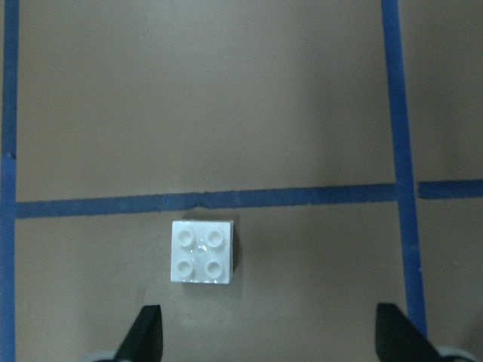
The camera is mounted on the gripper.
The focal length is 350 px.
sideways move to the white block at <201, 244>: 3.6 centimetres left.
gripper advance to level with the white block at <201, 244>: 3.6 centimetres.
